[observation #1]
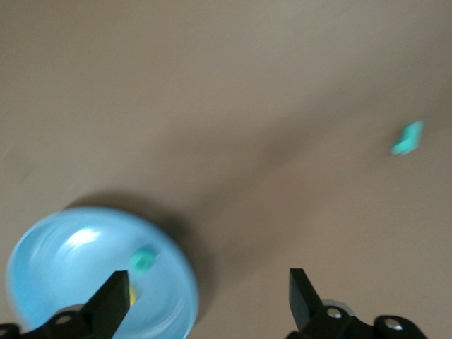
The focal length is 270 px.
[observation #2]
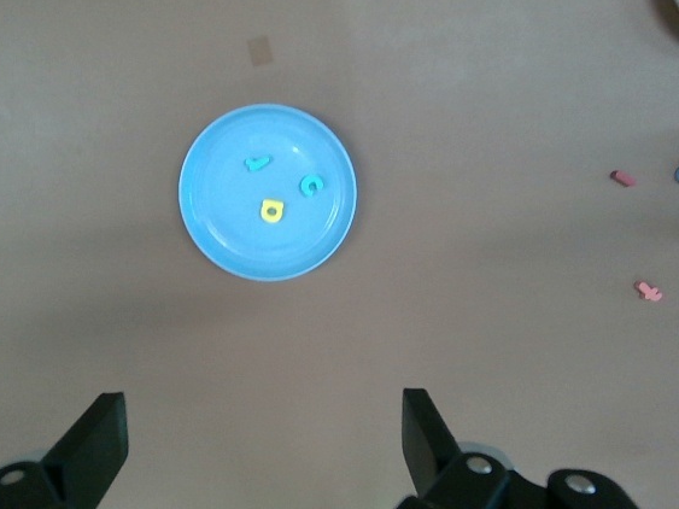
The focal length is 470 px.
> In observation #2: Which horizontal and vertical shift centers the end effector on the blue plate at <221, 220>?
78 millimetres to the left / 34 millimetres up.
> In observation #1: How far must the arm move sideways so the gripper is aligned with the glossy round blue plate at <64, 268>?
169 millimetres to the left.
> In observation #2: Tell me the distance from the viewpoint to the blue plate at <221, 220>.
~541 millimetres.
